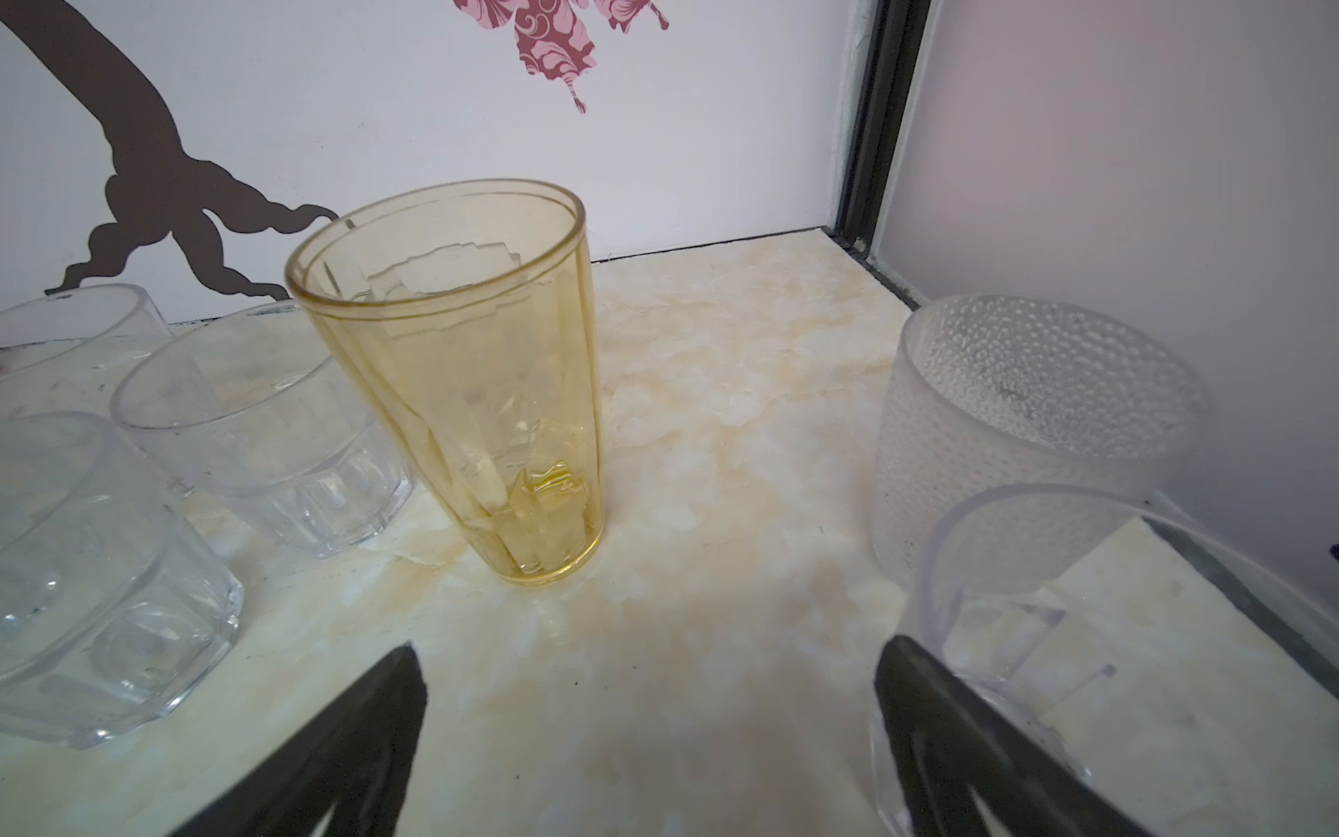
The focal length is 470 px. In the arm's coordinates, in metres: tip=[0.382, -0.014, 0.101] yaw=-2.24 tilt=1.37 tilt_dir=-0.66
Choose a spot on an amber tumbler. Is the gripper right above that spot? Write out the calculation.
Amber tumbler: at (485, 298)
Where the gripper would land: (668, 800)
Offset right in the image ≈ -0.034 m
Offset up in the image ≈ 0.059 m
Image right, in the arm's axes = (cos(yaw), sin(yaw)) = (cos(-2.24), sin(-2.24)) = (-0.620, -0.784)
Image up, in the arm's axes = (-sin(yaw), cos(yaw)) = (0.784, -0.620)
Move = offset right × image right + offset up × image up = -0.034 × (-0.620, -0.784) + 0.059 × (0.784, -0.620) = (0.067, -0.010) m
Goal = tip + move = (0.382, -0.014) + (0.067, -0.010) = (0.449, -0.024) m
Length of the move = √(0.067² + (-0.010)²) = 0.068 m
Lined up (within 0.02 m)? 0.068 ≥ 0.02, so no
